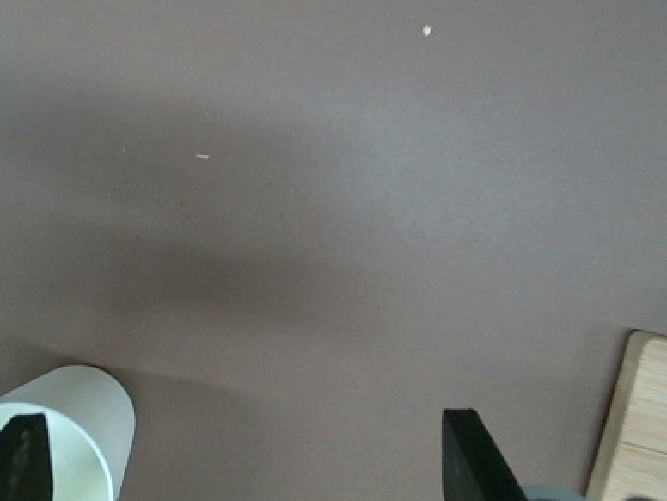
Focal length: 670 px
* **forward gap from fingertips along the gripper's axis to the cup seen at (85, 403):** 11 cm.
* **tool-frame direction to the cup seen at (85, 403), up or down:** Down.
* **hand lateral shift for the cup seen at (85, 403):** Left: 7 cm.
